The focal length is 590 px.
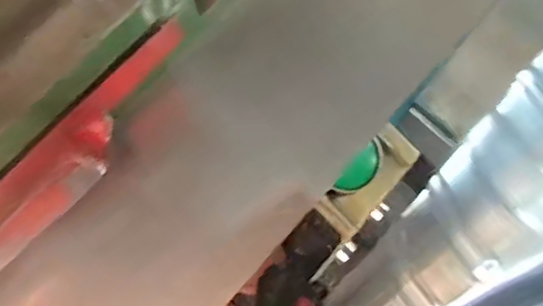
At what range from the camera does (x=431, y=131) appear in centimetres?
107.3

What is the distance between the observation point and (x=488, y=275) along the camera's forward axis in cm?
36.9

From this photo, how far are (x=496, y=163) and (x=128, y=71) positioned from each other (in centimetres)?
32.7

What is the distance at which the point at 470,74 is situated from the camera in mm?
1161

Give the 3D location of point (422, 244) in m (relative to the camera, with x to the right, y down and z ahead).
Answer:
(0.103, 0.062, 0.400)

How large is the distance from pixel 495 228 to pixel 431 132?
71.5cm

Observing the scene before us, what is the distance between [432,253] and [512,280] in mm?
51

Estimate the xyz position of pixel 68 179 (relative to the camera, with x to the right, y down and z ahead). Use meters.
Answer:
(-0.162, 0.021, 0.476)

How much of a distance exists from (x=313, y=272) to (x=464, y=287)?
0.751ft

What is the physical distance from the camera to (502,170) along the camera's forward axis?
0.388 meters

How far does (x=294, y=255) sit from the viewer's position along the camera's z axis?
1.909 feet

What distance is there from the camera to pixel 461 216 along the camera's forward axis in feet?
1.274

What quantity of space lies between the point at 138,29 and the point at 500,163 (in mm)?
301

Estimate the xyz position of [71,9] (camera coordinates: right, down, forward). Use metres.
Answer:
(-0.150, -0.108, 0.449)

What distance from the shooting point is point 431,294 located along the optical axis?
0.379 meters

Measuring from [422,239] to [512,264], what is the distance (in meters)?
0.062

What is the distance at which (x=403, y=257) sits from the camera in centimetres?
41.3

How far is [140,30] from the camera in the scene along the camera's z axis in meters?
0.491
